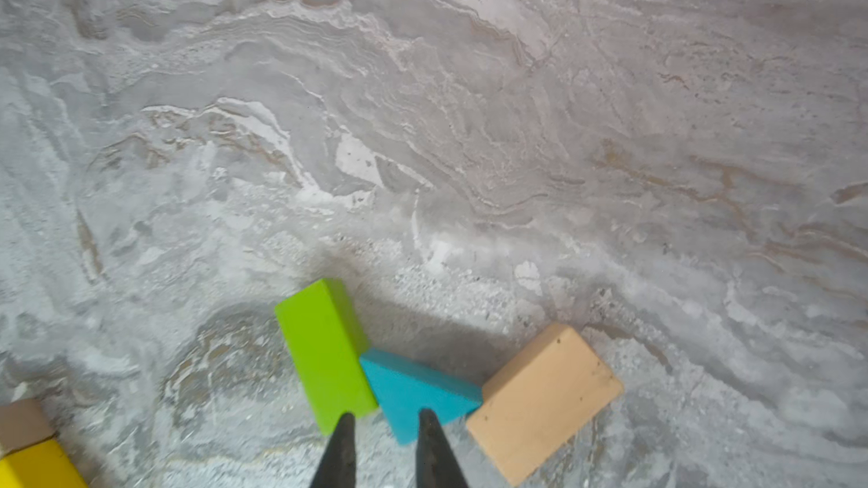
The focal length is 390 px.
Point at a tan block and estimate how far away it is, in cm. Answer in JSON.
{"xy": [553, 387], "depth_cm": 16.1}
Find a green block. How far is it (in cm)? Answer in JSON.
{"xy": [325, 337], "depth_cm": 18.2}
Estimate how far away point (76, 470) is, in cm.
22.5
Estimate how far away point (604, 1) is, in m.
0.213
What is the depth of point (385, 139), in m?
0.225
